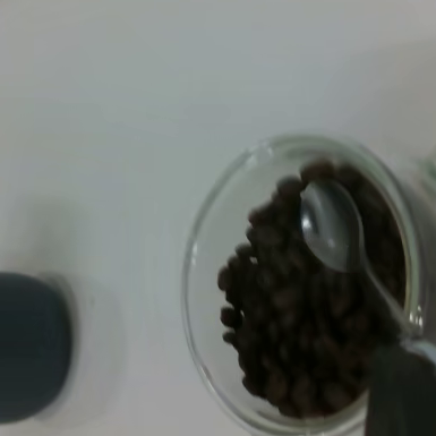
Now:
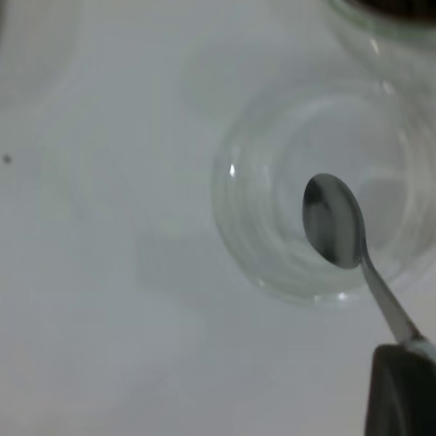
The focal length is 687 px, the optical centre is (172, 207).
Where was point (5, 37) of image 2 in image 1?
[81, 360]
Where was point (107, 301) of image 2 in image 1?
out of view
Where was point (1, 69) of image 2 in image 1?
[79, 388]
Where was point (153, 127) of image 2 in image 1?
out of view
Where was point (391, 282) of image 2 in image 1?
out of view
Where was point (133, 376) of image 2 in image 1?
out of view
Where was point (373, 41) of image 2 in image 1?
hidden
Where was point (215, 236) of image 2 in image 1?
out of view
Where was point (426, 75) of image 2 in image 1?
hidden
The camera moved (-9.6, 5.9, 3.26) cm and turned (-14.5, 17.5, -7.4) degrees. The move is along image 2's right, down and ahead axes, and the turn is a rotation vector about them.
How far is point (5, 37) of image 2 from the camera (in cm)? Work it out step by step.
Same point in image 1: (81, 360)
Lens distortion: small
Corrected for the turn = (81, 360) rotated by (14.5, -17.5, 7.4) degrees = (-154, 161)
Shift in x = -154 - 5 = -159 px
Pixels from centre = -154 - 172 = -326 px
Depth = (focal length * move right - pixels from centre * move ahead) / shift = (687 * (-9.6) - (-326) * 3.26) / (-159) = (-6595.2 - (-1062.76)) / (-159) = -5532.44 / (-159) = 34.8 cm
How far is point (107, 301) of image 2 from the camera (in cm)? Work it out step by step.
Same point in image 1: out of view, so can't triangulate
Depth by eye ≈ 30.7 cm
